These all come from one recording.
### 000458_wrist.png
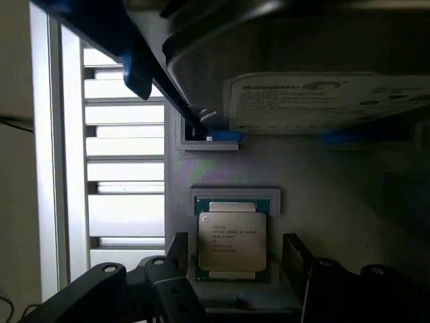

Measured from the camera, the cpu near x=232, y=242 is 0.162 m away.
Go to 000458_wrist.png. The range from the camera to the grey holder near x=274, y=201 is 0.164 m.
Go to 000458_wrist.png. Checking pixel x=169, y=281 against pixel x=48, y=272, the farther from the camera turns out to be pixel x=48, y=272.
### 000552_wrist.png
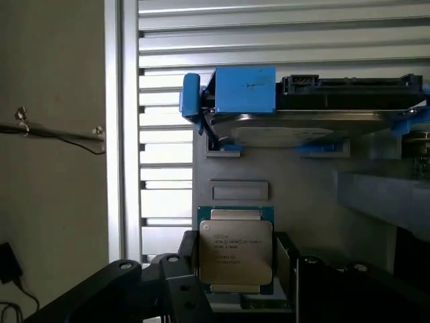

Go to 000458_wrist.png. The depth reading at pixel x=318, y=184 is 0.173 m.
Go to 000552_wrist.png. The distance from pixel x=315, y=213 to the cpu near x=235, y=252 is 0.153 m.
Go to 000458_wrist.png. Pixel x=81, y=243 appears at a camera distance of 0.189 m.
